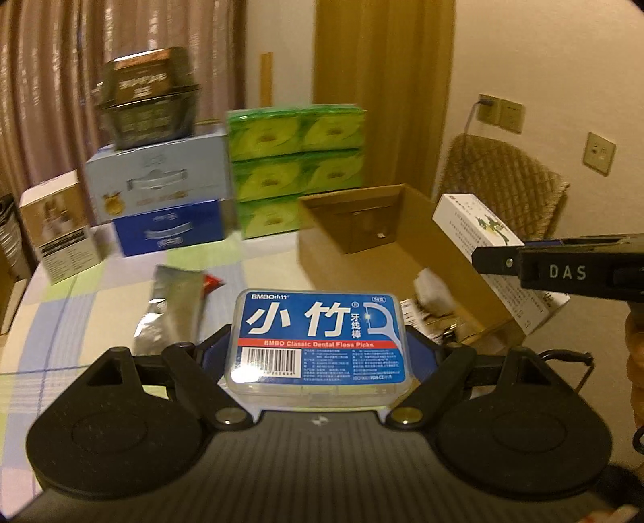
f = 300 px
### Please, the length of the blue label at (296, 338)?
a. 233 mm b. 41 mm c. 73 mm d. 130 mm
c.

